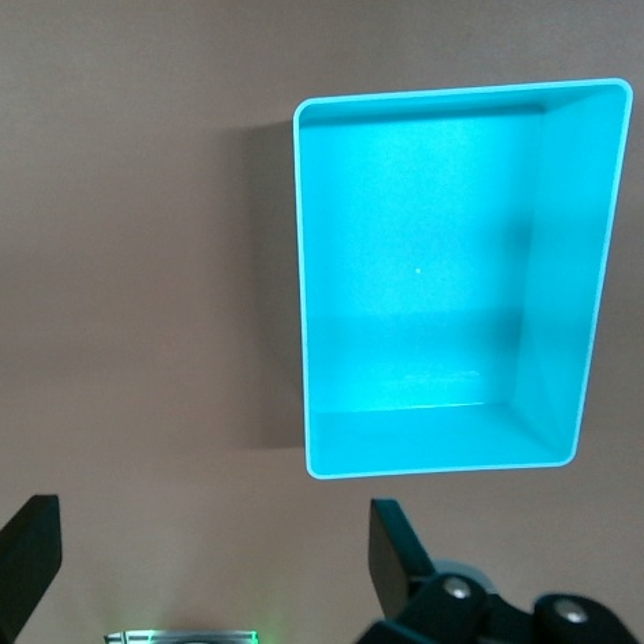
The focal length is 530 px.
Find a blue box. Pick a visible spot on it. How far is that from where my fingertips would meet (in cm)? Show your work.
Where the fingertips would meet: at (219, 510), depth ~ 16.4 cm
Blue box: at (441, 276), depth ~ 50.7 cm
Forward = object depth - fingertip depth = 50.7 - 16.4 = 34.3 cm
Right of the fingertips ~ 19.1 cm
Down from the fingertips ~ -10.1 cm
Straight-line distance = sqrt(forward**2 + right**2 + down**2) = sqrt(34.3**2 + 19.1**2 + (-10.1)**2) = 40.5 cm
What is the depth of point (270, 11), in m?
0.436
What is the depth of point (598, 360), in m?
0.531
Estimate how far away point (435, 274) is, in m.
0.507
